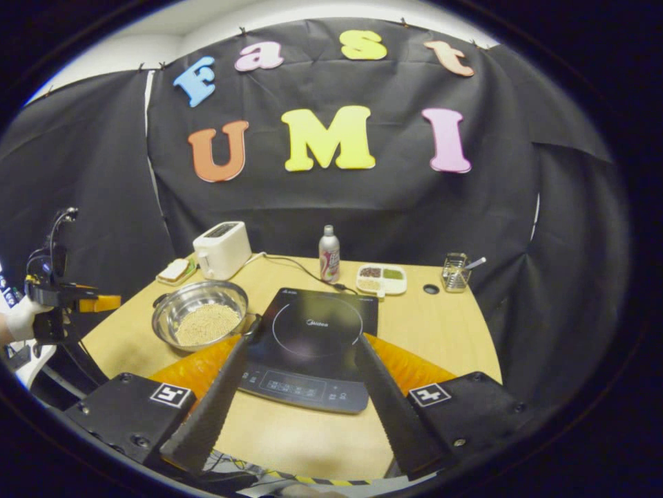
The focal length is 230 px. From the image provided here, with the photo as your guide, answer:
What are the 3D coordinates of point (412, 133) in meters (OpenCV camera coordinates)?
(0.303, -0.458, 0.652)

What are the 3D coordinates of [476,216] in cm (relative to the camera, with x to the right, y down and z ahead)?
(57.4, -14.3, 73.2)

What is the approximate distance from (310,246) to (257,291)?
330 millimetres

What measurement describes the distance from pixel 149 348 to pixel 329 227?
666 millimetres

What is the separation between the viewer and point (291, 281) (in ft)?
2.384

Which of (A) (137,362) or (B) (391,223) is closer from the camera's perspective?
(A) (137,362)

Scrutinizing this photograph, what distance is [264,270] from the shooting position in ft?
2.607

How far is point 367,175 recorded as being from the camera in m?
0.752

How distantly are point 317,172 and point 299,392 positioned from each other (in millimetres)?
761

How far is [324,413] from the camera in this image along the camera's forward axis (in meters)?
0.293

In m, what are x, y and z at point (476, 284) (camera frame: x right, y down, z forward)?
(0.666, 0.173, 0.845)

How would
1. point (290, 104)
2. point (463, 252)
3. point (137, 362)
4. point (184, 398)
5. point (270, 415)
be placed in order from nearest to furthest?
1. point (184, 398)
2. point (270, 415)
3. point (137, 362)
4. point (290, 104)
5. point (463, 252)

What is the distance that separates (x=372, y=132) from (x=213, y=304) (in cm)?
82.2

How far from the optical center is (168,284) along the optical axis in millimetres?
685

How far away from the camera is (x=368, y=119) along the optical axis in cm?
66.3

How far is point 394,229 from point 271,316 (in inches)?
22.32

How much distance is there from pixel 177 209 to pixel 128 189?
30.7cm

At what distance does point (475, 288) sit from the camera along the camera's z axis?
0.855 m

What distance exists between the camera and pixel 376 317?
19.14 inches

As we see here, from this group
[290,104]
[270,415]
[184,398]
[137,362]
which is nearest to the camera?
[184,398]

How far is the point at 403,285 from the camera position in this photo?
65.2cm

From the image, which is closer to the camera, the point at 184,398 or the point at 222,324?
the point at 184,398
